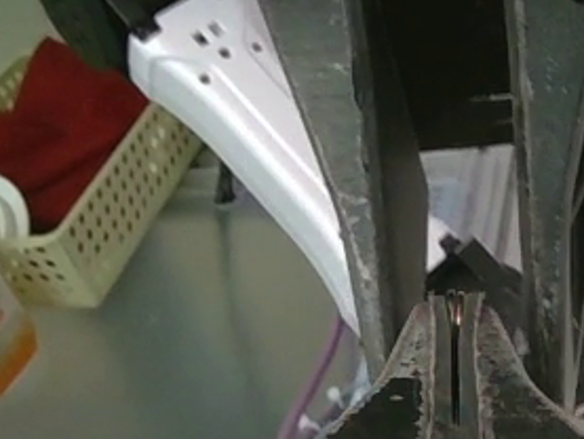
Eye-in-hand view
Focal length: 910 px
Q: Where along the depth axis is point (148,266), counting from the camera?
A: 782 mm
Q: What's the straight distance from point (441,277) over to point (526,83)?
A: 309 mm
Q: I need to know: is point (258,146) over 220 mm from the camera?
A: yep
